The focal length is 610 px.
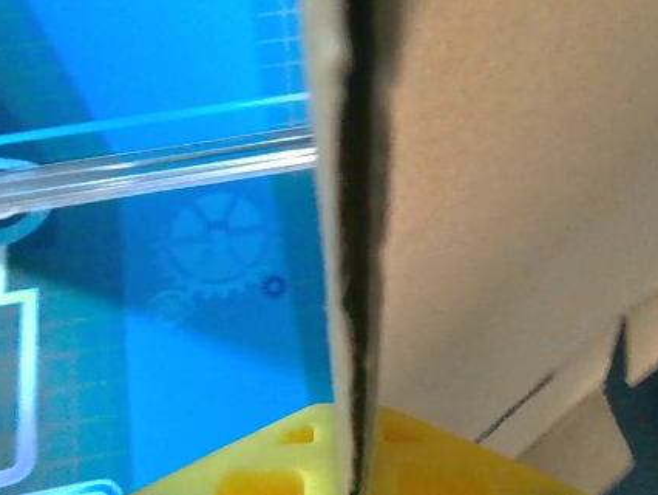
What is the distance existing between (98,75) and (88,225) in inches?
7.96

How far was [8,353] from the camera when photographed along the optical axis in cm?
68.2

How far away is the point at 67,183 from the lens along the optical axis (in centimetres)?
74.2

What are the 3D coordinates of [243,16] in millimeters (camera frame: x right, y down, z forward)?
(-84, -225, 580)

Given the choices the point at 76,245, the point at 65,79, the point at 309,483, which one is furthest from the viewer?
the point at 76,245

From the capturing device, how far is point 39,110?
0.66 metres

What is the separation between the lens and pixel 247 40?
612mm

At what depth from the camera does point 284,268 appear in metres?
0.73

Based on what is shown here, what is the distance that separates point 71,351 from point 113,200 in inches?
7.51

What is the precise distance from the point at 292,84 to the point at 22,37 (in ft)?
0.91

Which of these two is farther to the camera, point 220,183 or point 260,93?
point 220,183

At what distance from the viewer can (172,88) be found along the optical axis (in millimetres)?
660

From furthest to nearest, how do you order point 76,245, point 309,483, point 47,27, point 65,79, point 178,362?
point 76,245, point 178,362, point 65,79, point 47,27, point 309,483

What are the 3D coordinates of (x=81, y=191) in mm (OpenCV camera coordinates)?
(-305, -70, 748)

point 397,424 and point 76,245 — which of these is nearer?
point 397,424

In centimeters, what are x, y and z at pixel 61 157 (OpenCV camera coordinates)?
(-32.6, -11.0, 73.6)

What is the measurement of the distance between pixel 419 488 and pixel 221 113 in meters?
0.68

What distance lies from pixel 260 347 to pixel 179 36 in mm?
343

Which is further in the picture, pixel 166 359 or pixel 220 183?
pixel 220 183

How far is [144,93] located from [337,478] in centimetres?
65.3

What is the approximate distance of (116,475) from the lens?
63.4 cm

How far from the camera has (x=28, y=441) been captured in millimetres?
646

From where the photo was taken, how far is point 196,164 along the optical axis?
752mm
